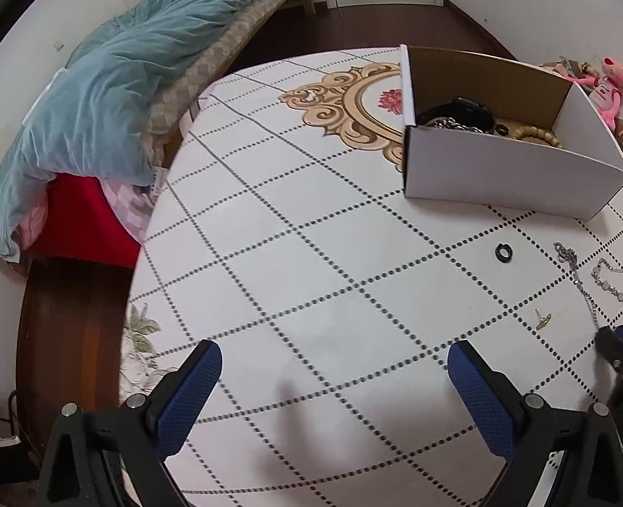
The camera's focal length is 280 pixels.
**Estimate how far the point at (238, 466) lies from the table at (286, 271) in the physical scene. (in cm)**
14.5 centimeters.

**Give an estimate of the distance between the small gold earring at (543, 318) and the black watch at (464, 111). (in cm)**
18.2 centimeters.

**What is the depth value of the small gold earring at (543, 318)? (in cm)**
13.6 centimeters.

